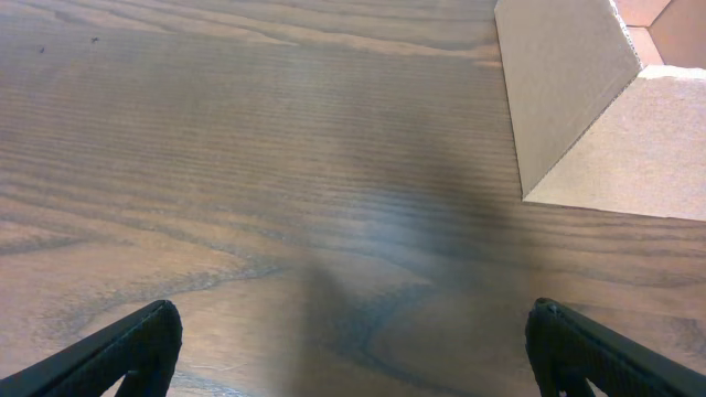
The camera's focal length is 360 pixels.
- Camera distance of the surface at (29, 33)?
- Around 28.5 cm.
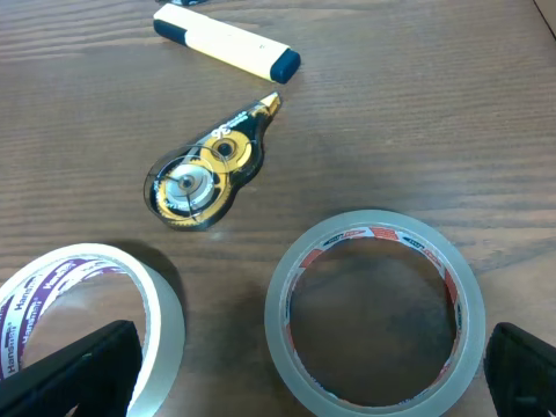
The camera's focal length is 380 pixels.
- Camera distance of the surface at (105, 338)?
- Around 8.5 cm.
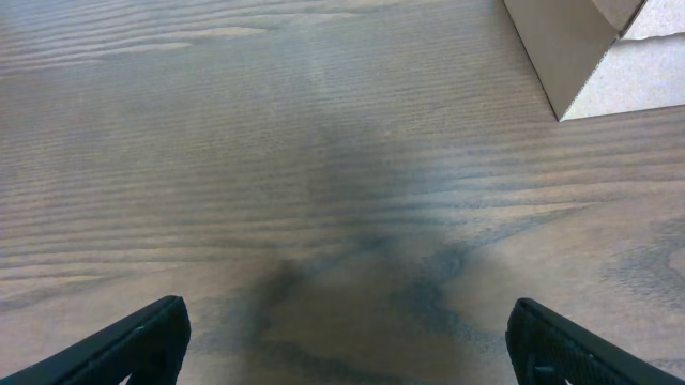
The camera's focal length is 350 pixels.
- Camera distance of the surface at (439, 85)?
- Around 22.9 cm.
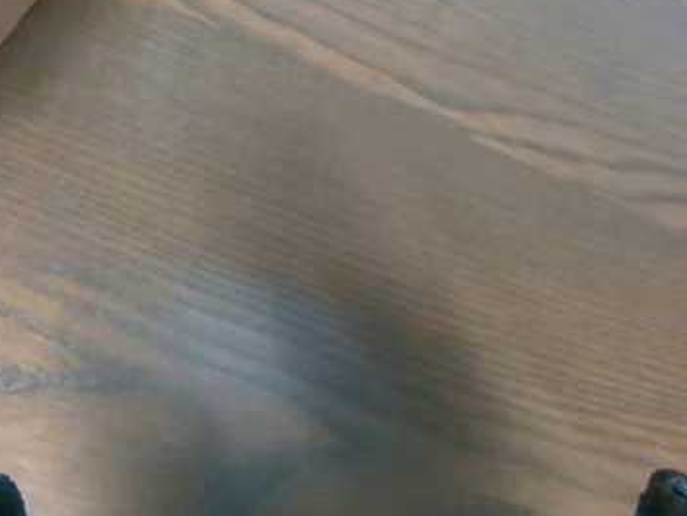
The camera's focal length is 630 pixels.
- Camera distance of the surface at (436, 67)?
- Around 35.8 cm.
